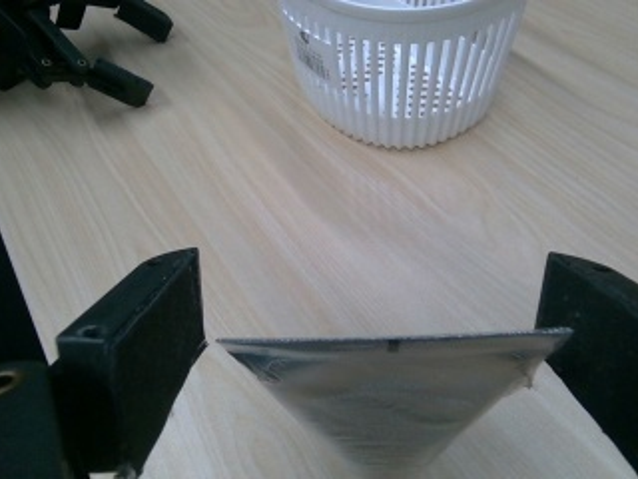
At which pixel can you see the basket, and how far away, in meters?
[403,68], 0.227 meters

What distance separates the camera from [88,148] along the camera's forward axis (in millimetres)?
317

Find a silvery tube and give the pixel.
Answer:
(393, 392)

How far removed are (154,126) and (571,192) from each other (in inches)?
11.27

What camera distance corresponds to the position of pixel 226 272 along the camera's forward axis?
25.1 cm

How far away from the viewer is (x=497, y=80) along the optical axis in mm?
265

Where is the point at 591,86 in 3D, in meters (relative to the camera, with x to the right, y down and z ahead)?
(0.191, -0.107, 0.298)

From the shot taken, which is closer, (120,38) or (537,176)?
(537,176)

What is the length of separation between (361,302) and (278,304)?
4.6 centimetres

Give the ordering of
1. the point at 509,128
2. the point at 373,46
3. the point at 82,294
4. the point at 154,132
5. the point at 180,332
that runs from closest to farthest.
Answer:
the point at 180,332, the point at 373,46, the point at 82,294, the point at 509,128, the point at 154,132

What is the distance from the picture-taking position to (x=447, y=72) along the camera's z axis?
231mm

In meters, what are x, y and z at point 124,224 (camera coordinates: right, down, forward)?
(-0.123, -0.009, 0.277)

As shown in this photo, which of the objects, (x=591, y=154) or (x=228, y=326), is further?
(x=591, y=154)

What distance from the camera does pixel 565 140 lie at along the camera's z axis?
0.903ft

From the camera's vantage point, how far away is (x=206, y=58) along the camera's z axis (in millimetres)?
360

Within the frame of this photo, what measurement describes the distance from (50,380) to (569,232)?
0.835 ft

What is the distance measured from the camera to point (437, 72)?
0.757 feet

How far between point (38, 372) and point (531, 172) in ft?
0.894

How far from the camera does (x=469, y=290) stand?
0.753 feet
